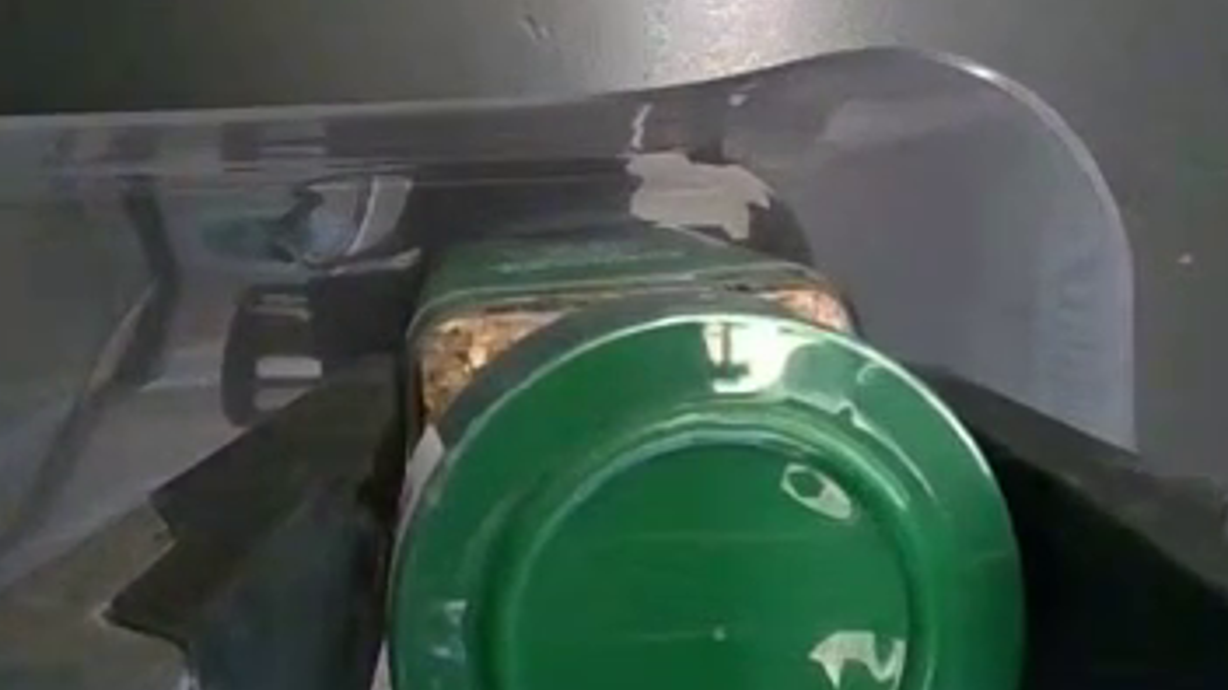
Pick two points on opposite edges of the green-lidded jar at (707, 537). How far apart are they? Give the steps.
Real size ≈ 4.2 cm
Opposite edges: (404, 537), (1012, 537)
Size in pixels = 1012 − 404 = 608 px
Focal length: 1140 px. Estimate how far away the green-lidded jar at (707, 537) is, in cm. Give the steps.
Depth = focal length × real size ÷ size in pixels = 1140 × 4.2 ÷ 608 = 7.9 cm
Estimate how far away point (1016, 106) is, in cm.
19.5
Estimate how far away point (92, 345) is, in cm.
18.7
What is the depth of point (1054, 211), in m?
0.194
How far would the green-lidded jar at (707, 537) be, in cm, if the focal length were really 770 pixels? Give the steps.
Depth = focal length × real size ÷ size in pixels = 770 × 4.2 ÷ 608 = 5.3 cm
